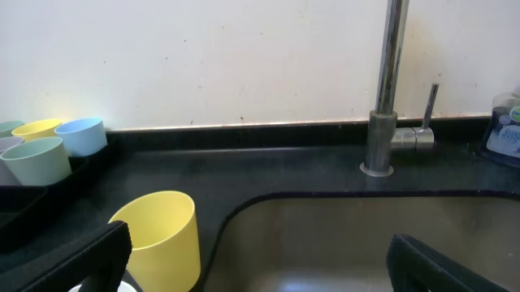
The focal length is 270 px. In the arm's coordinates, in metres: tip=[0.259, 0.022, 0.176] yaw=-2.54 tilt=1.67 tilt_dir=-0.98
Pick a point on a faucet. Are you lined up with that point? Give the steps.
Faucet: pixel (390, 97)
Going straight down, the gripper lands: below the picture
Gap right in the picture ≈ 0.162 m
Gap up in the picture ≈ 0.315 m
Picture right, in the arm's axes = (cos(yaw), sin(yaw)) = (cos(-2.54), sin(-2.54)) = (-0.824, -0.566)
Picture up, in the arm's axes = (-sin(yaw), cos(yaw)) = (0.566, -0.824)
Move = gap right * picture right + gap up * picture up = 0.162 * (-0.824, -0.566) + 0.315 * (0.566, -0.824) = (0.045, -0.351) m
New position = tip + move = (0.259, 0.022) + (0.045, -0.351) = (0.304, -0.329) m
Distance to move = sqrt(0.045^2 + (-0.351)^2) = 0.354 m
Lined up (within 0.02 m)? 0.354 >= 0.02, so no
